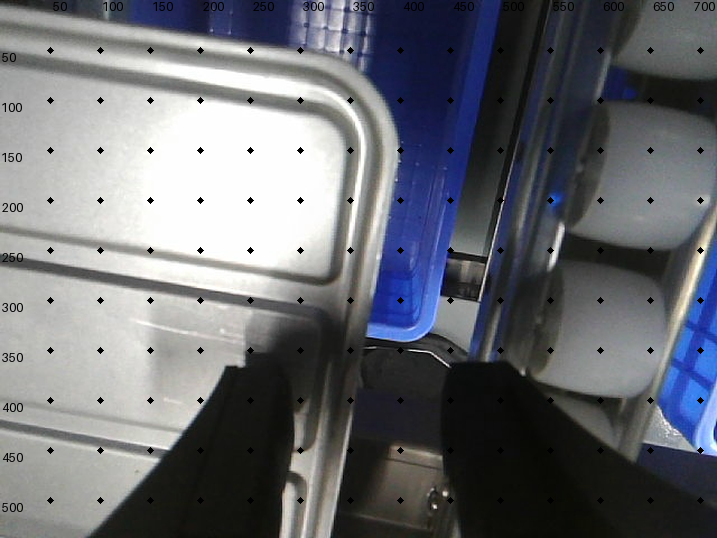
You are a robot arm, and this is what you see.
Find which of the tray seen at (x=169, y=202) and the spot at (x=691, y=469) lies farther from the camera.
the spot at (x=691, y=469)

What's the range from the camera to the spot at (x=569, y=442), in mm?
81 millimetres

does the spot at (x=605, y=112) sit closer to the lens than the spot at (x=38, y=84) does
yes

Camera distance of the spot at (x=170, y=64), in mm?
101 millimetres

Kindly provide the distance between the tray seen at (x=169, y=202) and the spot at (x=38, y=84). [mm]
33 millimetres

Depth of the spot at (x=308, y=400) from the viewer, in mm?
114 millimetres

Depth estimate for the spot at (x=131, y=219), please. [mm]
111 millimetres

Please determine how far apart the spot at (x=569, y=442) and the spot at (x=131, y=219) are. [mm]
89 millimetres

